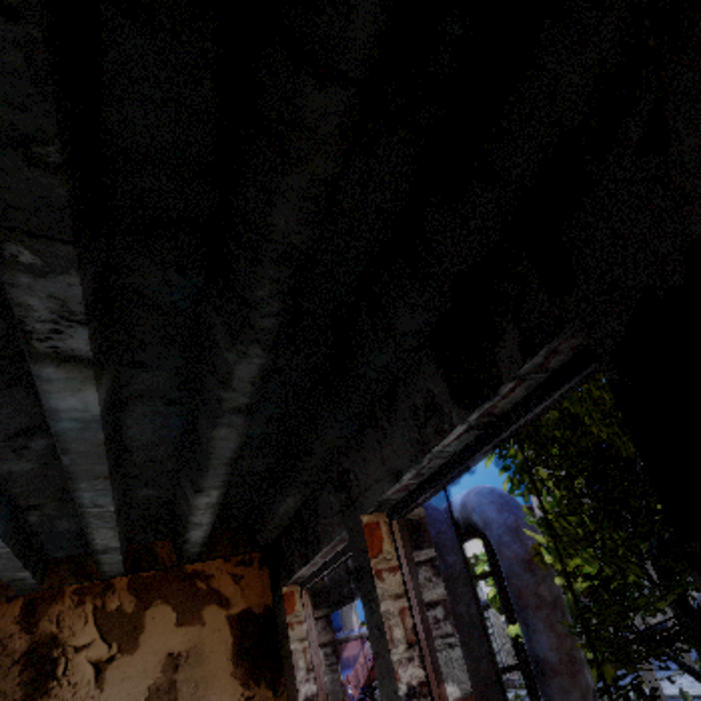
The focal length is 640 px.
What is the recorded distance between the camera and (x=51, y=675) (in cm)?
435

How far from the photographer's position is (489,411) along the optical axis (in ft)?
6.18

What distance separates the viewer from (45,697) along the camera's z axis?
4294mm

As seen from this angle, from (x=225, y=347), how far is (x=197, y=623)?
3.48 metres

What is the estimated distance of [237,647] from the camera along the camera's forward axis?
471 centimetres

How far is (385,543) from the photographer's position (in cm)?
284

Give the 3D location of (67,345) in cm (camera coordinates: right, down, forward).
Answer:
(-74, -2, 166)

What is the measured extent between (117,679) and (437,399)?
3.60 meters

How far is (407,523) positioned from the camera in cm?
291

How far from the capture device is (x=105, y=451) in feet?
7.92

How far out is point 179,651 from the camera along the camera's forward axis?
4.61 m

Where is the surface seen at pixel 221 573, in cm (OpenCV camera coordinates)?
(-96, 163, 490)

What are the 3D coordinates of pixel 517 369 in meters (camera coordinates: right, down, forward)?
(0.42, 0.04, 1.63)

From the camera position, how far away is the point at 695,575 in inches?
46.2

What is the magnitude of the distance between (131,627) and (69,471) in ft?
8.36

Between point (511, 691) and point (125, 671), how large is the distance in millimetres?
43923
